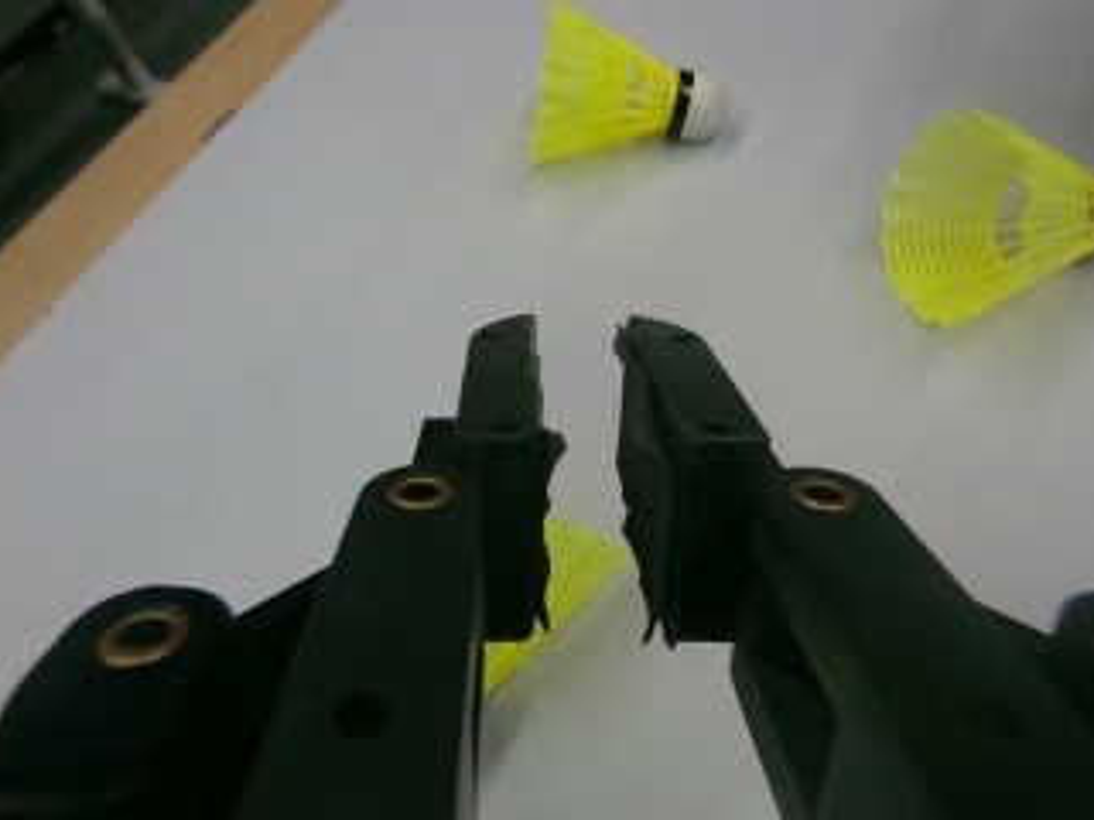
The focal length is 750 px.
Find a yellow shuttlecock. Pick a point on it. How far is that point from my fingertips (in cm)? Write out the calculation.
Where the fingertips would meet: at (595, 423), depth: about 11.2 cm
Yellow shuttlecock: at (999, 213), depth: about 24.5 cm
Forward = object depth - fingertip depth = 24.5 - 11.2 = 13.3 cm
Right of the fingertips: about 14.7 cm
Down from the fingertips: about -6.8 cm
Straight-line distance = sqrt(forward^2 + right^2 + down^2) = sqrt(13.3^2 + 14.7^2 + (-6.8)^2) = 21.0 cm
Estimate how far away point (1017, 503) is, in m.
0.216
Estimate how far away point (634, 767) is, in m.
0.201
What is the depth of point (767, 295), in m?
0.271
